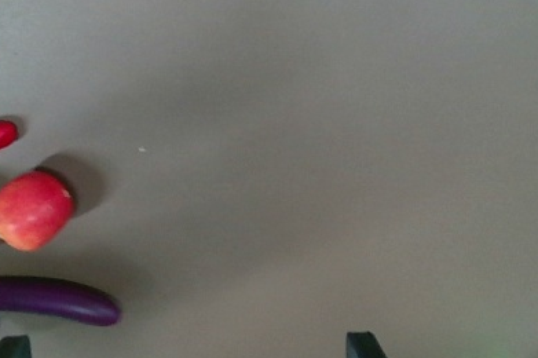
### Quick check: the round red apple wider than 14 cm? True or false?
False.

